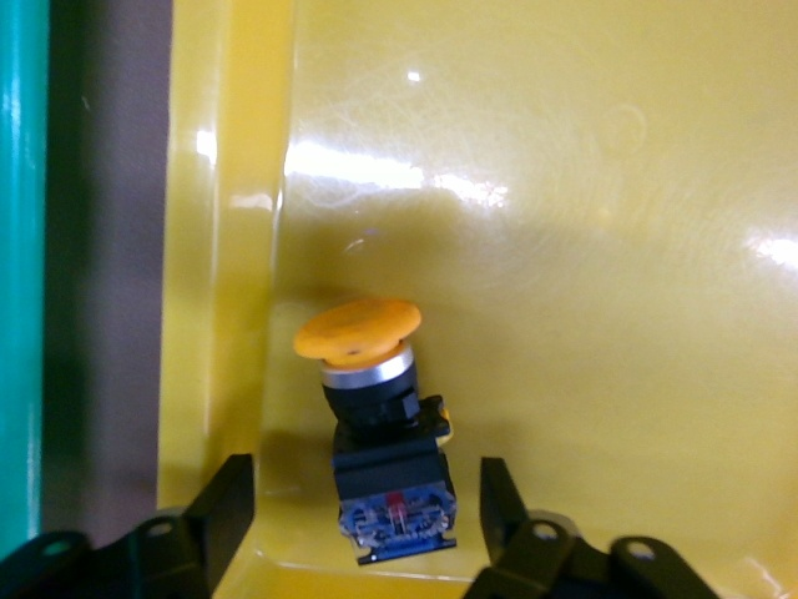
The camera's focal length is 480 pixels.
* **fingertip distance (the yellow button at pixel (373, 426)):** 3 cm.
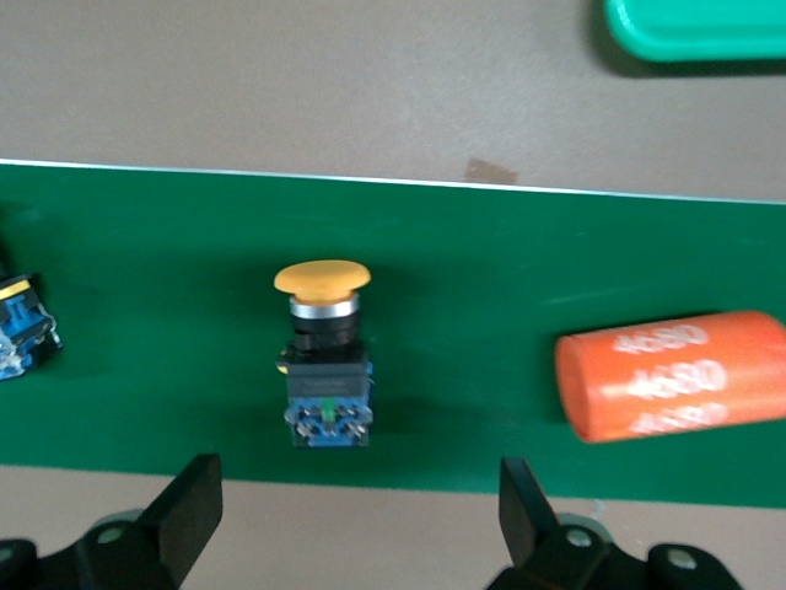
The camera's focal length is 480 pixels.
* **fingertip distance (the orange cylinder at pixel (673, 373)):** 13 cm.
